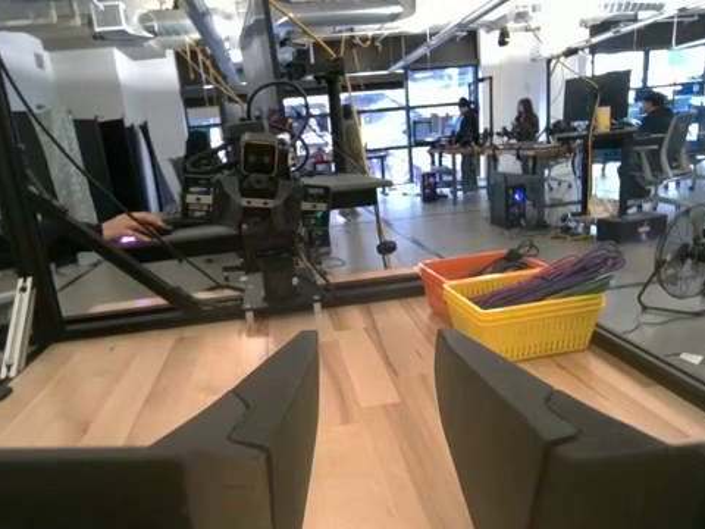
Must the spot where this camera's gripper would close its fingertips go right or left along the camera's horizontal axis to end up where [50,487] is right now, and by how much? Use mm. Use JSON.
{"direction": "left", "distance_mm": 29}

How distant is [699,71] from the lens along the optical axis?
193.24 inches

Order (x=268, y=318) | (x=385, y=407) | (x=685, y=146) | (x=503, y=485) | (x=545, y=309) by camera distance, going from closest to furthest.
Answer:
(x=503, y=485) → (x=385, y=407) → (x=545, y=309) → (x=268, y=318) → (x=685, y=146)

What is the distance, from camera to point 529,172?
4978 millimetres

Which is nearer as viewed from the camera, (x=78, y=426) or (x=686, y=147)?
(x=78, y=426)

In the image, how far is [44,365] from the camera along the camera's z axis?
63.6cm

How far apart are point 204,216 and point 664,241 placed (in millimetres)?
2967

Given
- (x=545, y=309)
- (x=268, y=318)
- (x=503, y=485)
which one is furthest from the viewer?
(x=268, y=318)

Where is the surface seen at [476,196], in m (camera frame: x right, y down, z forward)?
(1.434, -0.791, 5.586)

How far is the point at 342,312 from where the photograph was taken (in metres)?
0.746

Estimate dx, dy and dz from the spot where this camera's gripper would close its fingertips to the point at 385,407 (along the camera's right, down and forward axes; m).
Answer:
(0.026, 0.124, 0.366)

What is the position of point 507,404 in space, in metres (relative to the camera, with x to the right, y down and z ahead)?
(0.023, 0.021, 0.072)

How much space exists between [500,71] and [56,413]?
17.484 ft

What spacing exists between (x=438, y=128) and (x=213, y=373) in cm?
492.1

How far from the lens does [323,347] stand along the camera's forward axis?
0.627 meters

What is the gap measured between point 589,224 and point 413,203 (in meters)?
1.833

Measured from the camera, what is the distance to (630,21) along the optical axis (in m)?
4.863

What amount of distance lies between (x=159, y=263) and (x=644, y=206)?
476.6cm

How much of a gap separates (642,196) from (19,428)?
5.185 metres

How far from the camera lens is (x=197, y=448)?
0.055 meters

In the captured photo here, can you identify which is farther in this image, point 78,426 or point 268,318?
point 268,318

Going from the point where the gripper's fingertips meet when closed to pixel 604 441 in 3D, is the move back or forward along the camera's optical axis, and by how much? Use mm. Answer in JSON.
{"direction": "back", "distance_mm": 48}

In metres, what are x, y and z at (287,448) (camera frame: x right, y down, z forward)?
(-0.009, 0.026, 0.066)

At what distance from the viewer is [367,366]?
0.562 meters

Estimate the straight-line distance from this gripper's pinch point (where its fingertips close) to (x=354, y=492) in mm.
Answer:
297

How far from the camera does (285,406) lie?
6.8cm

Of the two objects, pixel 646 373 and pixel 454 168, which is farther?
pixel 454 168
